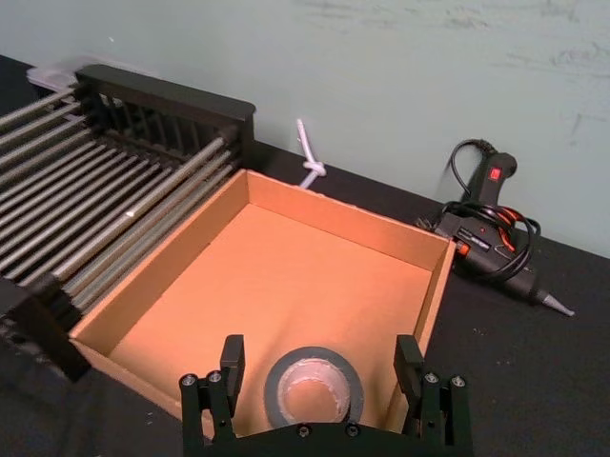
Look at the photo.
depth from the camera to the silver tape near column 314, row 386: 255 mm.
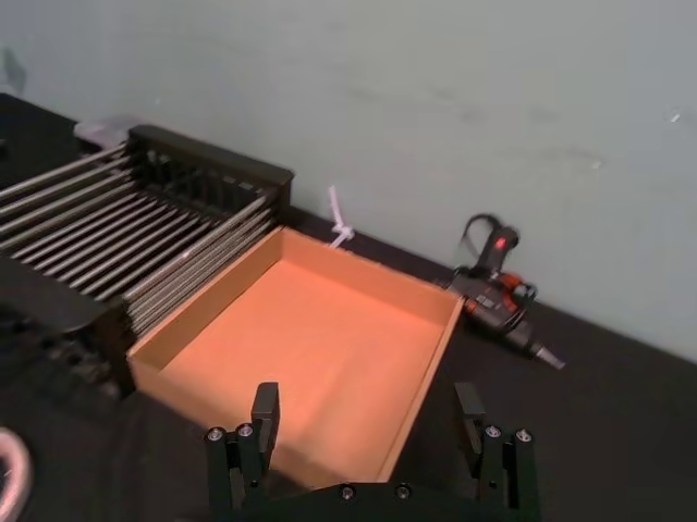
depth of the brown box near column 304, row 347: 379 mm.
